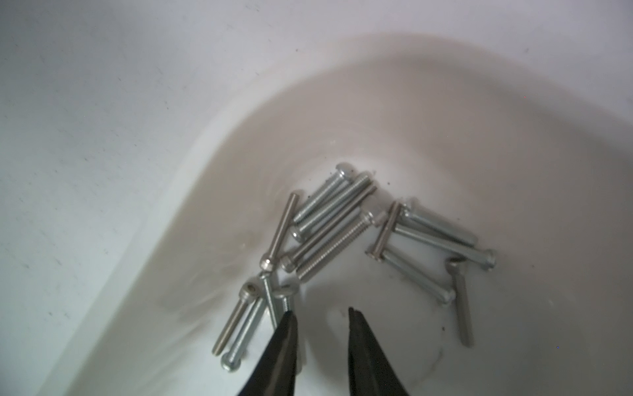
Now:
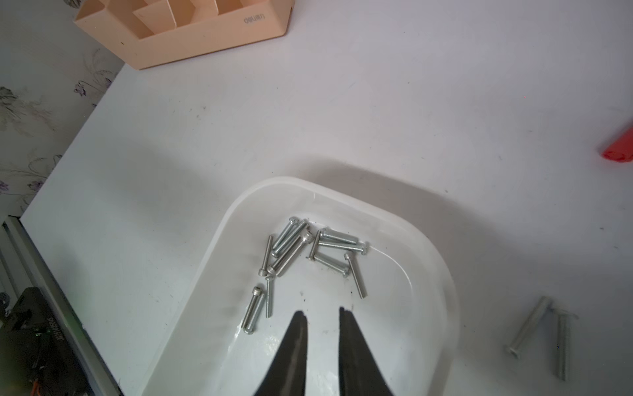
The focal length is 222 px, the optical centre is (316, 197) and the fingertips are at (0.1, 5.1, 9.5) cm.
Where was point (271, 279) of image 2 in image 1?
[282, 277]
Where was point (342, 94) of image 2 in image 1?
out of view
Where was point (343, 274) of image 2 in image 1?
[439, 298]
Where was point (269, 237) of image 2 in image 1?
[291, 197]
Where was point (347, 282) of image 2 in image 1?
[439, 310]
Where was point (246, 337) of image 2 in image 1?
[225, 376]
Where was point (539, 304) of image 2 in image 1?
out of view
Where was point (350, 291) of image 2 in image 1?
[441, 326]
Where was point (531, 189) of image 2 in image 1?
out of view
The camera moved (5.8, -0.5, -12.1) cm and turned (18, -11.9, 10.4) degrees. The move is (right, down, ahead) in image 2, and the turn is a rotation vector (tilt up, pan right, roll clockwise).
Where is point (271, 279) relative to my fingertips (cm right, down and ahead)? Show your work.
Match in image 1: (282, 277)
Lens distortion: small
With the camera's turn undone = (282, 277) rotated by (-18, 11.9, -10.4) degrees = (351, 370)
Parallax in y = 370 - 279 = 91 px
Pixels from centre = 370 - 197 = 173 px
Depth = (focal length * move down - pixels from centre * move ahead) / parallax = (222 * (-0.5) - 173 * (-12.1)) / 91 = (-111 - (-2093.3)) / 91 = 1982.3 / 91 = 21.8 cm
Right of the camera ~ -4.4 cm
Down from the camera ~ 7.5 cm
From the fingertips = (right, down, depth) - fingertips = (-4.4, 7.5, 21.8) - (0.1, 5.1, 9.5) = (-4.5, 2.4, 12.3) cm
Between the fingers? no
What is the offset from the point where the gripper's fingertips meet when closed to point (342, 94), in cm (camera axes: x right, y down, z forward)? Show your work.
Match in image 1: out of view, so can't triangulate
Depth by eye ~ 25.3 cm
Right of the camera ~ 2.9 cm
Down from the camera ~ -10.9 cm
From the fingertips = (right, down, depth) - fingertips = (2.9, -10.9, 25.3) - (0.1, 5.1, 9.5) = (2.8, -16.0, 15.8) cm
Between the fingers? no
